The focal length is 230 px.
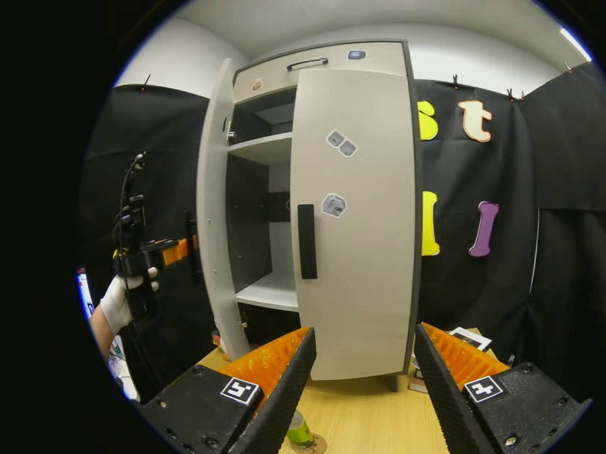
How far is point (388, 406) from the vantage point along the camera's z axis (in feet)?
1.28

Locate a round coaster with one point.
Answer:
(316, 445)

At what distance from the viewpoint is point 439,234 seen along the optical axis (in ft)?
2.74

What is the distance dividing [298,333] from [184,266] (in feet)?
3.40

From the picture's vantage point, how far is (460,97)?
2.355 ft

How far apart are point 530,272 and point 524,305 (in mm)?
213

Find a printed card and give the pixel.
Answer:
[468,338]

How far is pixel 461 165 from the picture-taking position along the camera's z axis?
2.526 ft

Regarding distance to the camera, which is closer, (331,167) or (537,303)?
(331,167)

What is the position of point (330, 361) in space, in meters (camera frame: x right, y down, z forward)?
(0.048, 0.368, 0.465)

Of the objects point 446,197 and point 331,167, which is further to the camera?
point 446,197

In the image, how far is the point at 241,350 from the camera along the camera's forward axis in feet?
1.97

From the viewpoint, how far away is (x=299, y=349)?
11.5 centimetres

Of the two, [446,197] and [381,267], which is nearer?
[381,267]

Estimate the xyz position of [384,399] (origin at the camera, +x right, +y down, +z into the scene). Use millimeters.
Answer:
(190, 551, 428)

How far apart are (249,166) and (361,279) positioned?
0.55m

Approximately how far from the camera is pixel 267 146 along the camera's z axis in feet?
1.89

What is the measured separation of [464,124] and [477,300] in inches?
38.36

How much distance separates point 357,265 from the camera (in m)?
0.43

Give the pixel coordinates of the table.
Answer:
[374, 437]
